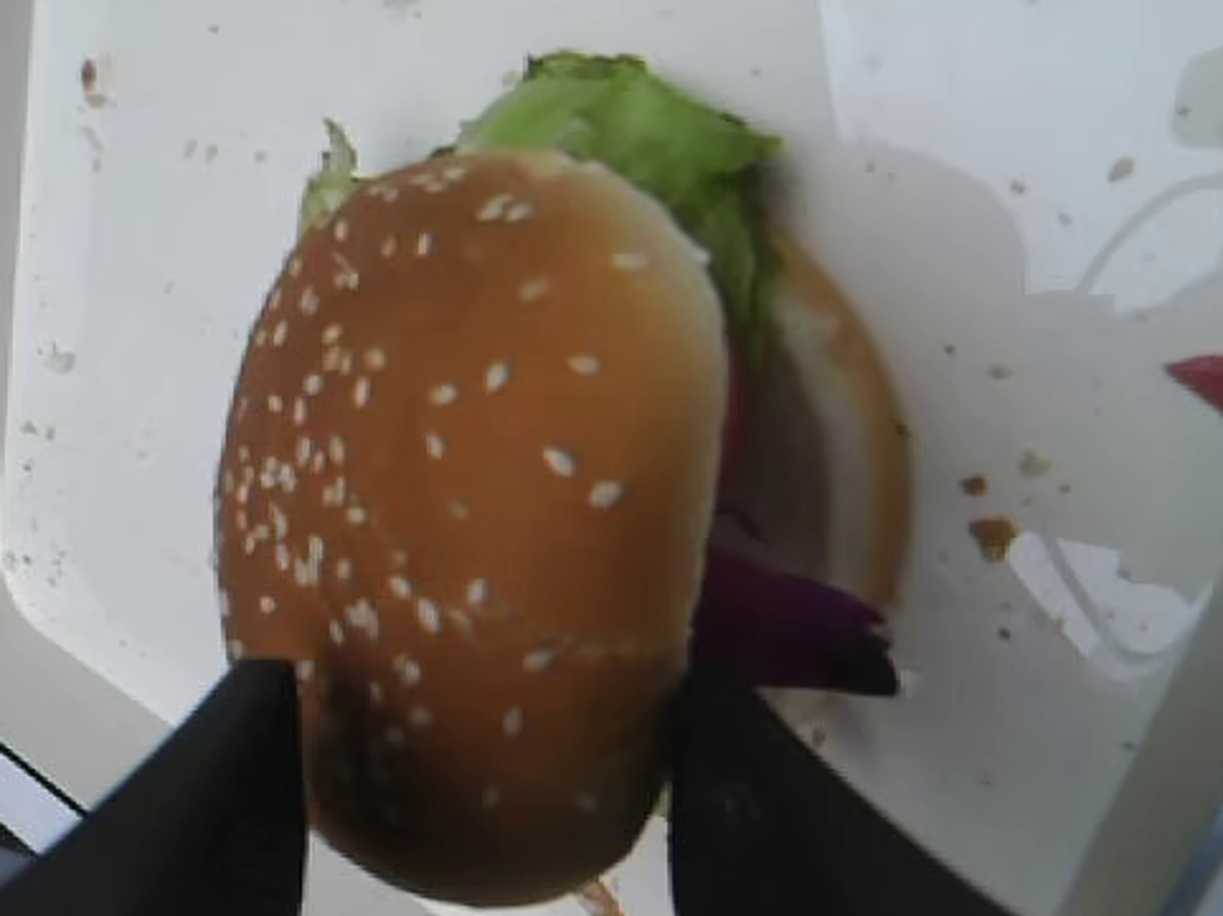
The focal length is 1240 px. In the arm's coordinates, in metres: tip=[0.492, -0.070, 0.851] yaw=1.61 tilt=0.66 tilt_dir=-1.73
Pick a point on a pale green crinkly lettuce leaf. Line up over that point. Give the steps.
Pale green crinkly lettuce leaf: at (597, 107)
Where the gripper would land: (487, 761)
Gap right in the picture ~ -0.029 m, after correcting for the viewing angle (in raw pixels, the point is right of the landing spot)
Gap up in the picture ~ 0.061 m
Picture right, in the arm's axes = (cos(yaw), sin(yaw)) = (cos(1.61), sin(1.61)) = (-0.039, 0.999)
Picture up, in the arm's axes = (-sin(yaw), cos(yaw)) = (-0.999, -0.039)
Move = gap right * picture right + gap up * picture up = -0.029 * (-0.039, 0.999) + 0.061 * (-0.999, -0.039) = (-0.060, -0.031) m
Target = tip + move = (0.492, -0.070) + (-0.060, -0.031) = (0.432, -0.101) m
Length of the move = sqrt((-0.060)**2 + (-0.031)**2) = 0.068 m
Lined up to begin with (within 0.02 m)? 0.068 >= 0.02, so no
